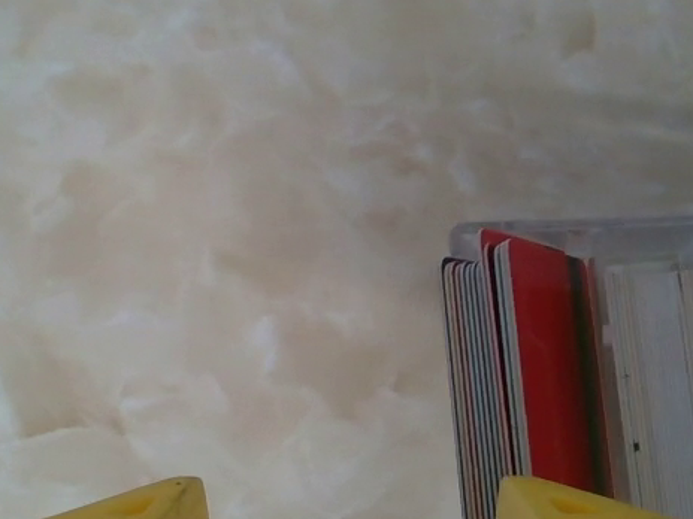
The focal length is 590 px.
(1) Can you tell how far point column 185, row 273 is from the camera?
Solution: 18.6cm from the camera.
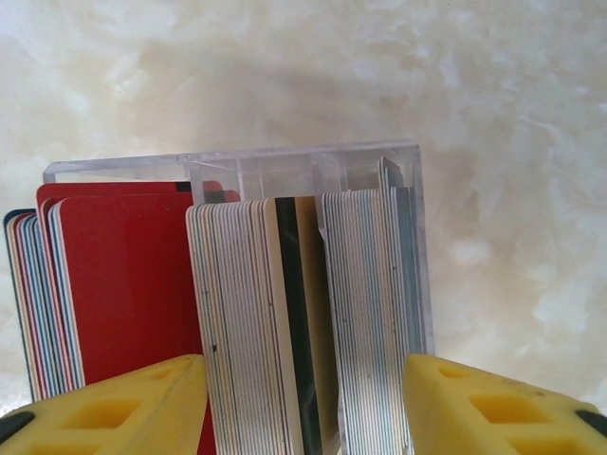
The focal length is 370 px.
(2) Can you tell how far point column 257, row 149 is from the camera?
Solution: 15.4cm from the camera.
